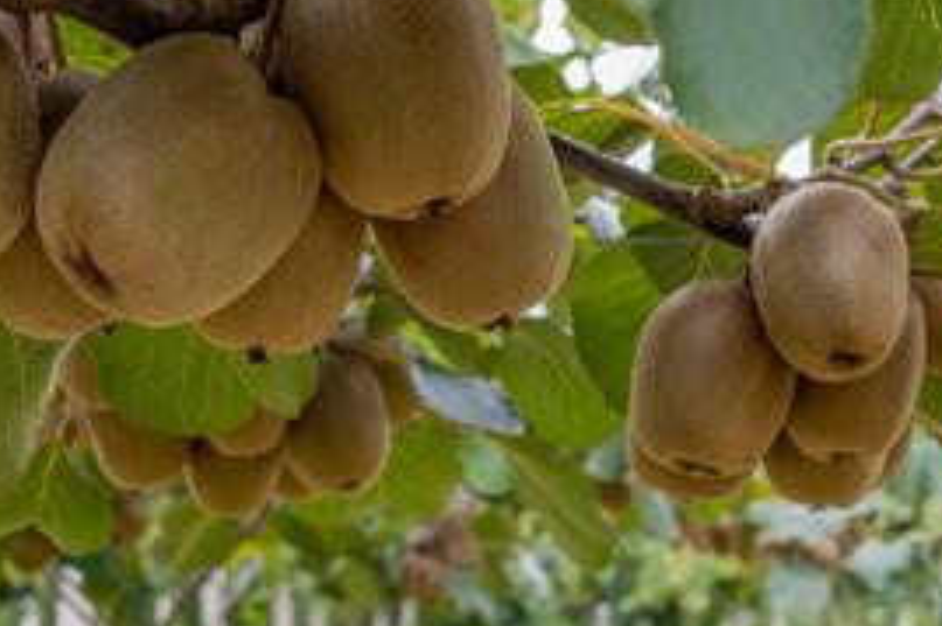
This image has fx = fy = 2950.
> Can you estimate how wide the kiwifruit at (176, 183) actually is, in millimetres? Roughly is fine. Digits only.
59
> Find the distance between the cluster of kiwifruit at (162, 183) and the camera. (in millimetres) Roughly is fine. Digits only.
681
